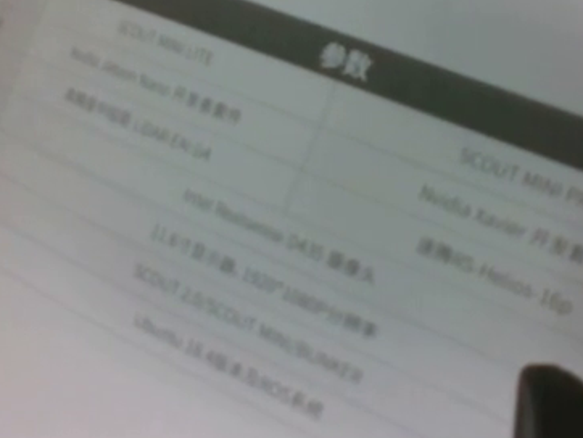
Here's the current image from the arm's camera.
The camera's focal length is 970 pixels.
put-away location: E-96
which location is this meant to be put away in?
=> location E-96
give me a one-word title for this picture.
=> specifications
What's the length of the vector from the spot at pixel (466, 113) to the grey bar at pixel (385, 81), in cm?
=> 1.5
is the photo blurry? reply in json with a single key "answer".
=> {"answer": "yes"}
What's the range from the camera to the spot at pixel (466, 113), in cm?
=> 15.6
What's the depth of the spot at pixel (490, 388) in this frame, in cm?
=> 15.0
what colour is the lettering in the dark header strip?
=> the lettering in the header strip is white.
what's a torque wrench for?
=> it's for tightening a bolt or nut to a set amount of torque.
How far off is the grey bar at pixel (385, 81) from whoever took this picture, in cm?
=> 16.2
